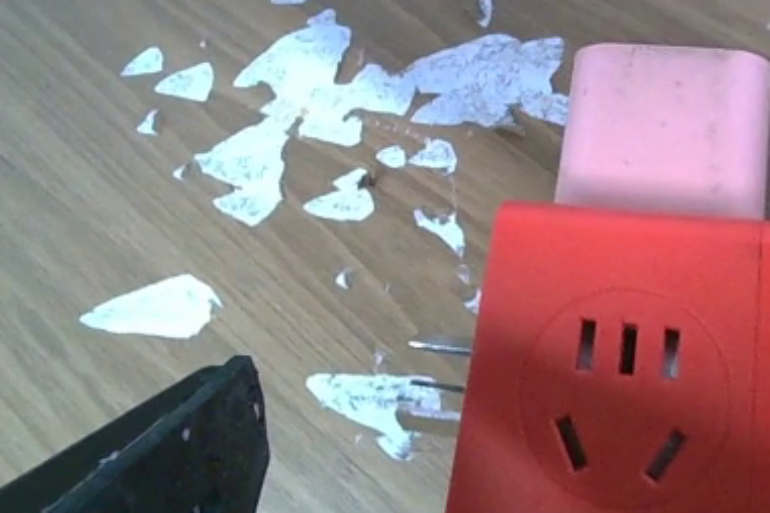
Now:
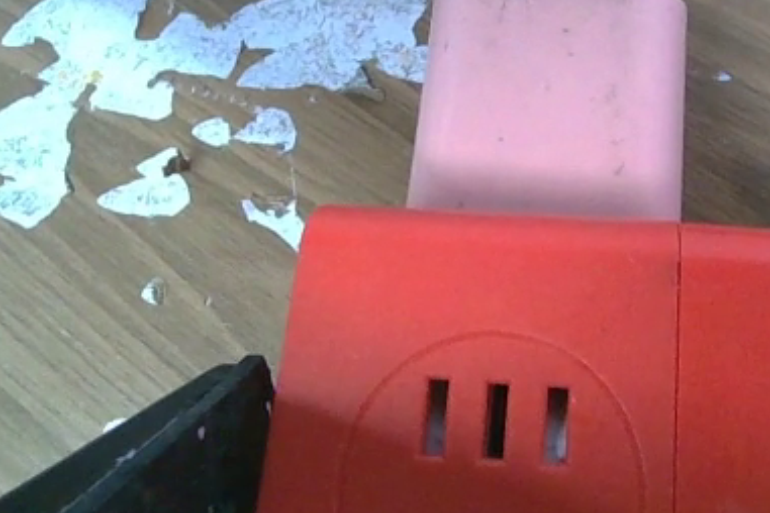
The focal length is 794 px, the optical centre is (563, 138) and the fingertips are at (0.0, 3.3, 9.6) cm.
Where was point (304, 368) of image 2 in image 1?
[495, 307]
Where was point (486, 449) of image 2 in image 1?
[621, 368]
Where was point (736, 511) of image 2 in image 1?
out of view
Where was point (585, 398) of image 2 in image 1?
[692, 337]
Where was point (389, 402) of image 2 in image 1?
[554, 333]
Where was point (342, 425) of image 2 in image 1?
[522, 346]
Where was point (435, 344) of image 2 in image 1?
[586, 295]
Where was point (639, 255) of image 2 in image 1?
[732, 241]
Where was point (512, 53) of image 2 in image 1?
[636, 99]
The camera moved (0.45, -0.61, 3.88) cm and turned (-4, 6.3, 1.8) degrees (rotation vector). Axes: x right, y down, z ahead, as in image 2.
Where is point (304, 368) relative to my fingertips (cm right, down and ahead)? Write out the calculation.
Same point in image 1: (495, 307)
Lens distortion: small
With the camera's turn undone = (495, 307) rotated by (4, -6.3, -1.8) degrees = (412, 255)
Shift in y = 255 − 368 = -113 px
Pixels from centre = 255 − 138 = 117 px
Depth = (focal length × move down − pixels from centre × move ahead) ÷ shift = (794 × (-0.61) − 117 × 3.88) ÷ (-113) = (-484.34 − 453.96) ÷ (-113) = -938.3 ÷ (-113) = 8.3 cm
Right of the camera = (x − centre x) × depth ÷ focal length = (304 − 563) × 8.3 ÷ 794 = -2.7 cm
Down from the camera = (y − centre y) × depth ÷ focal length = (368 − 138) × 8.3 ÷ 794 = 2.4 cm
From the fingertips = (right, down, depth) − fingertips = (-2.7, 2.4, 8.3) − (0.0, 3.3, 9.6) = (-2.7, -0.9, -1.3) cm
If I closed now, would that point be between the fingertips? maybe
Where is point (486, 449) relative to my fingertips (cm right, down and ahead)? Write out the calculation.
Same point in image 1: (621, 368)
Lens distortion: small
With the camera's turn undone = (621, 368) rotated by (4, -6.3, -1.8) degrees = (540, 308)
Shift in y = 308 − 449 = -141 px
Pixels from centre = 308 − 138 = 170 px
Depth = (focal length × move down − pixels from centre × move ahead) ÷ shift = (794 × (-0.61) − 170 × 3.88) ÷ (-141) = (-484.34 − 659.6) ÷ (-141) = -1143.94 ÷ (-141) = 8.1 cm
Right of the camera = (x − centre x) × depth ÷ focal length = (486 − 563) × 8.1 ÷ 794 = -0.8 cm
Down from the camera = (y − centre y) × depth ÷ focal length = (449 − 138) × 8.1 ÷ 794 = 3.2 cm
From the fingertips = (right, down, depth) − fingertips = (-0.8, 3.2, 8.1) − (0.0, 3.3, 9.6) = (-0.8, -0.1, -1.5) cm
If I closed now, would that point be between the fingertips? yes
